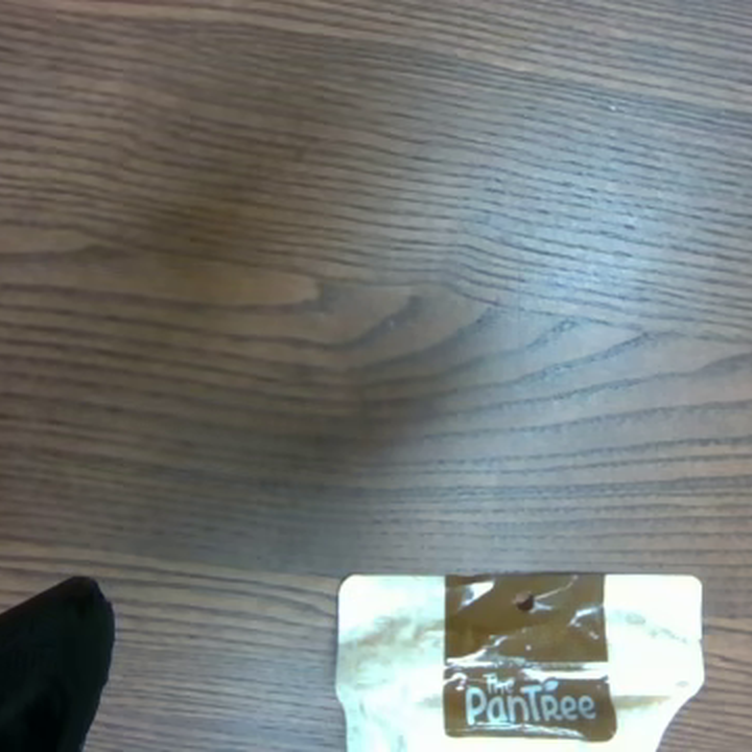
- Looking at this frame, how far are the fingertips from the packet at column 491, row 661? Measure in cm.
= 20.4
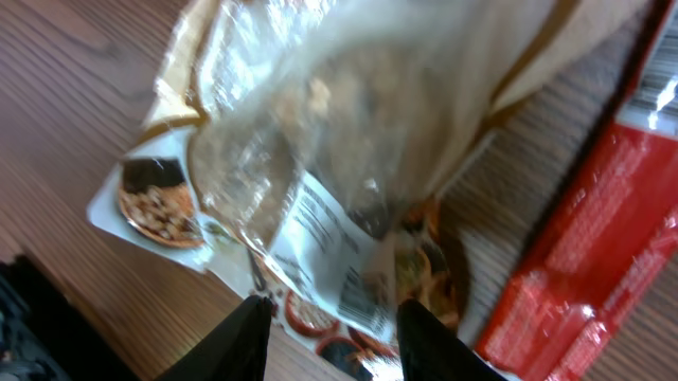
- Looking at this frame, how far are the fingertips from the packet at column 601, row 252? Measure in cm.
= 7.5
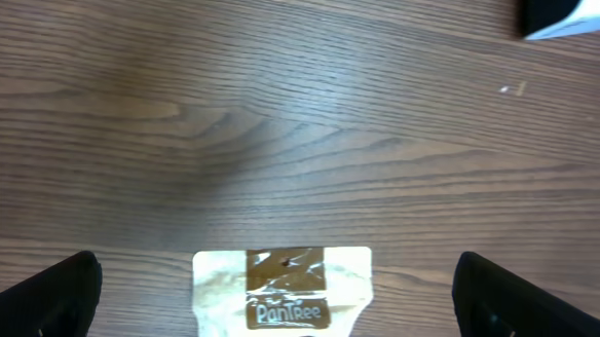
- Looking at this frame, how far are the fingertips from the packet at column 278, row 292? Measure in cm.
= 20.3
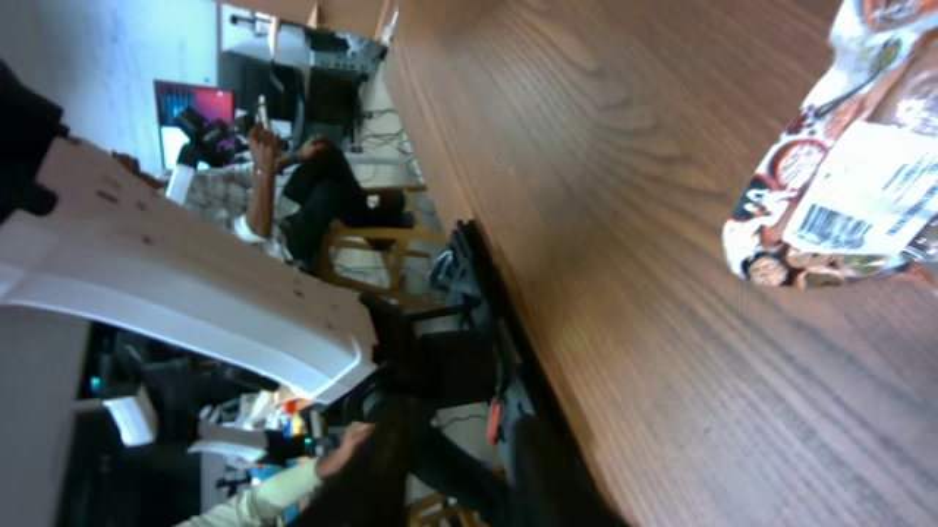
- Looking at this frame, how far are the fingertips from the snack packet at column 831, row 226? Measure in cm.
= 16.0
